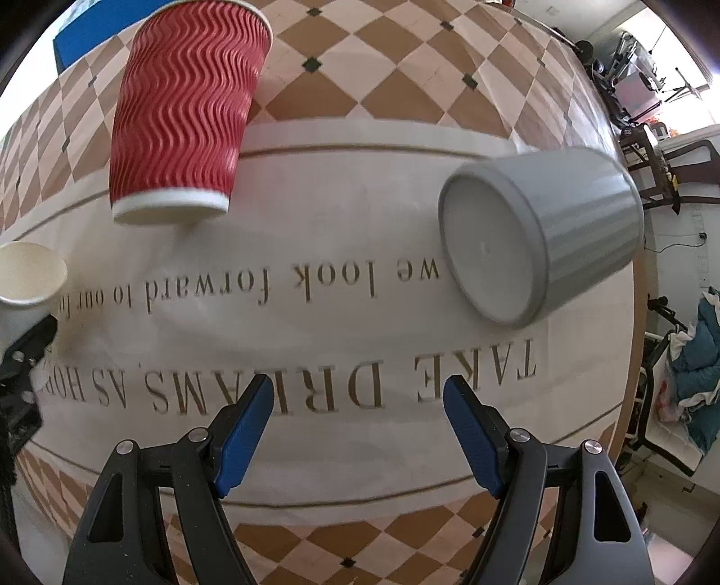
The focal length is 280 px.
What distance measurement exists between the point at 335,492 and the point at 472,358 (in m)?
0.127

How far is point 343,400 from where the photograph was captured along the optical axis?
15.3 centimetres

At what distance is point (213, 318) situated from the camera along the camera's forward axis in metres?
0.141

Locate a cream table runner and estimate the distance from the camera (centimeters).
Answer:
(360, 332), 15.2 centimeters

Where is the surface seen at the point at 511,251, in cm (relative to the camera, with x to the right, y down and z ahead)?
(6.0, -2.1, 9.4)

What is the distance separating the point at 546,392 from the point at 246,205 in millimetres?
247

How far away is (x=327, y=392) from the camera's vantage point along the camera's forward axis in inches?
5.96

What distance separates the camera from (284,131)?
0.458 ft

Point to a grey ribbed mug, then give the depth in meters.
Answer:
[539, 234], 0.079 meters

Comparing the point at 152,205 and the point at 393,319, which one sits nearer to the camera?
the point at 152,205

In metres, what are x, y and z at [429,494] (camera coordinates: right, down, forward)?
(0.053, 0.138, 0.165)

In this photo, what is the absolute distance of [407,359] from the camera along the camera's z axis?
156 millimetres

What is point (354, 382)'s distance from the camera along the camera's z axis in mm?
153

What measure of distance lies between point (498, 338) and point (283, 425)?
14.5 centimetres

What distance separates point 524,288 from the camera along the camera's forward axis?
0.094m

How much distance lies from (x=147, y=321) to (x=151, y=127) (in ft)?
0.376

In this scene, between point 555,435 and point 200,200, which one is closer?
point 200,200

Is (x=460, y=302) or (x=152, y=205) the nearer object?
(x=152, y=205)

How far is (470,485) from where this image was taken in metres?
0.169

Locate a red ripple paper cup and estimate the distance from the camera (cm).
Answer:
[184,112], 7.5 cm

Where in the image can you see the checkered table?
(392, 67)
